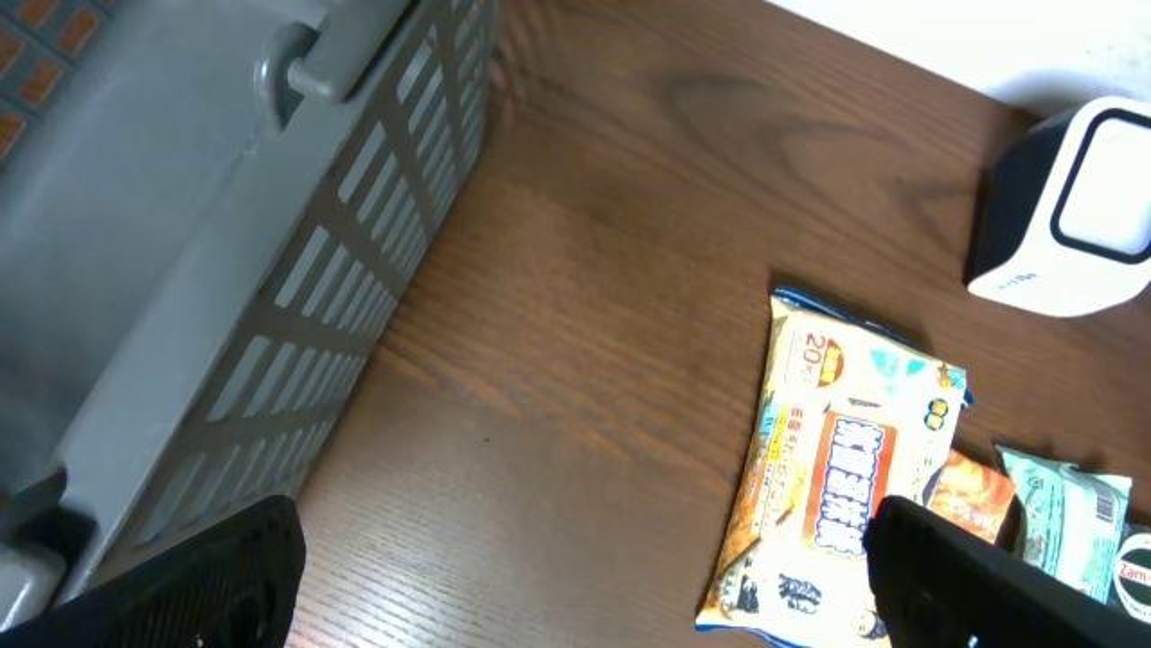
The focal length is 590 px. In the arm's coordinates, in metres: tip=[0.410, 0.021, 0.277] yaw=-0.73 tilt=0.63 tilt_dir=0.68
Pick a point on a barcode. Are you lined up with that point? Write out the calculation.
Barcode: pixel (1105, 503)
Spot straight below the gripper: (523, 449)
Error right in the image ≈ 0.370 m
Error up in the image ≈ -0.030 m
Image right, in the arm's axes = (cos(yaw), sin(yaw)) = (cos(-0.73), sin(-0.73)) = (0.745, -0.667)
Image up, in the arm's axes = (-sin(yaw), cos(yaw)) = (0.667, 0.745)
Move = error right × image right + error up × image up = 0.370 × (0.745, -0.667) + (-0.030) × (0.667, 0.745) = (0.256, -0.269) m
Goal = tip + move = (0.410, 0.021) + (0.256, -0.269) = (0.666, -0.248) m
Distance to move = √(0.256² + (-0.269)²) = 0.371 m
Lined up (within 0.02 m)? 0.371 ≥ 0.02, so no
